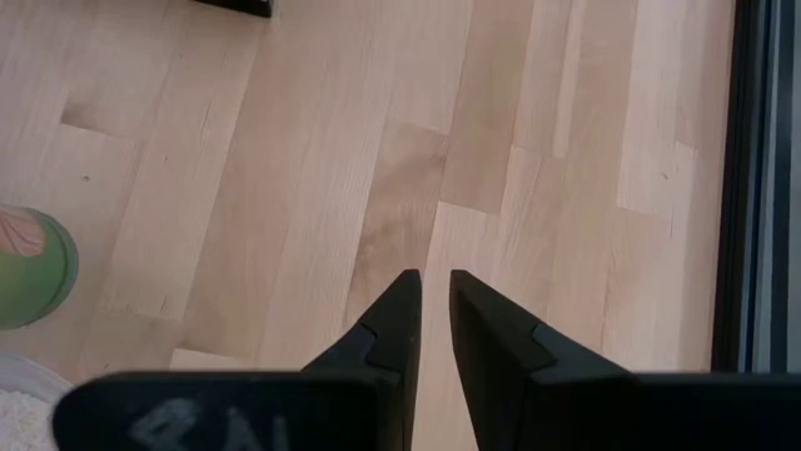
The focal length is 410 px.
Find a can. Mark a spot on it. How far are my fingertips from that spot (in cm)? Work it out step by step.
Where the fingertips would meet: pixel (440, 293), depth ~ 10.9 cm
Can: pixel (38, 244), depth ~ 20.0 cm
Ahead = object depth - fingertip depth = 20.0 - 10.9 = 9.1 cm
Right of the fingertips ~ -19.2 cm
Down from the fingertips ~ -0.8 cm
Total distance = sqrt(ahead**2 + right**2 + down**2) = sqrt(9.1**2 + (-19.2)**2 + (-0.8)**2) = 21.3 cm
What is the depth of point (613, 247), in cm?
30.7
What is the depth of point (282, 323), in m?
0.249
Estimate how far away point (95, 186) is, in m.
0.235
